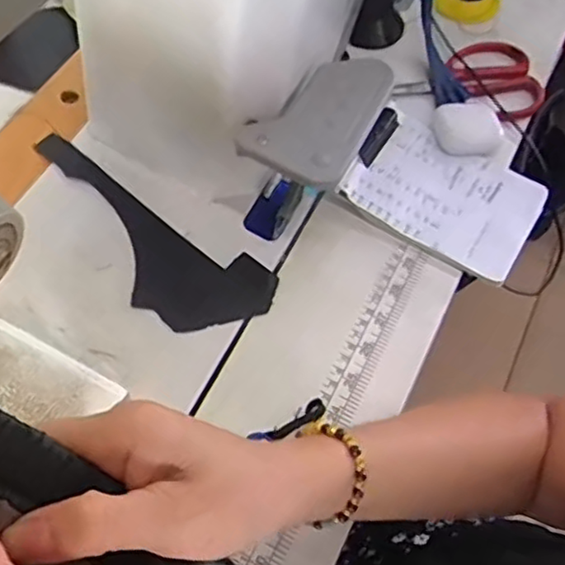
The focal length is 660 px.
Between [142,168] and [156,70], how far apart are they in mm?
115

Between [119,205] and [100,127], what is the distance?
0.063m

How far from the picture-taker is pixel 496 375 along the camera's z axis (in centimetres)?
157.5

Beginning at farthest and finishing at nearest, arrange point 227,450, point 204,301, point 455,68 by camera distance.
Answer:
1. point 455,68
2. point 204,301
3. point 227,450

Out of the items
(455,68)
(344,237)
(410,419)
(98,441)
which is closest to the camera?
(98,441)

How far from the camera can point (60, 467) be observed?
0.717 feet

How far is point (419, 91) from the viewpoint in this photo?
0.596m

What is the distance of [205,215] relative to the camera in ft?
1.620

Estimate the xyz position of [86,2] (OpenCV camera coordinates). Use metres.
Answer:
(-0.115, -0.163, 0.386)

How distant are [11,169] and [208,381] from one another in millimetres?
219

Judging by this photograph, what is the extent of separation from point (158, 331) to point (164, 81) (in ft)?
0.529

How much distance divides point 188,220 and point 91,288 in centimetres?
8.8

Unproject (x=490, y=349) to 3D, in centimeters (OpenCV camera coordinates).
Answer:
(48.7, 15.7, 154.8)

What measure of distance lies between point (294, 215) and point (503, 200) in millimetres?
169

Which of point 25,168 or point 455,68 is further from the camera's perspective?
point 455,68

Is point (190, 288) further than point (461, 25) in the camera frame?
No

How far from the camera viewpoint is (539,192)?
0.527m

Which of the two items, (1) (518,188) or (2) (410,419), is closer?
(2) (410,419)

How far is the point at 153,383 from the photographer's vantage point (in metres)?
0.432

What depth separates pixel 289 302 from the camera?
1.549 ft

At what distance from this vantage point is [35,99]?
0.517 meters

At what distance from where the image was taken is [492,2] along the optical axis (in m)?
0.660

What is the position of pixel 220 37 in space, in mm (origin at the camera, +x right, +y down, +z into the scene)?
(-33, -132, 356)
